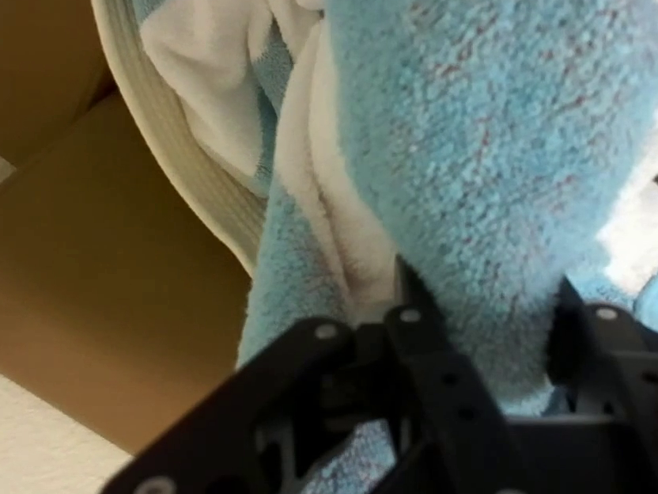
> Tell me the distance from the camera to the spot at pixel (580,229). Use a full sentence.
Looking through the camera, the spot at pixel (580,229) is about 13.2 cm away.
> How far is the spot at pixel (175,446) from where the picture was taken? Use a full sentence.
The spot at pixel (175,446) appears at a camera distance of 9.1 cm.
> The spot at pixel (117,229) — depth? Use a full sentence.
The estimated depth of the spot at pixel (117,229) from the camera is 47.1 cm.
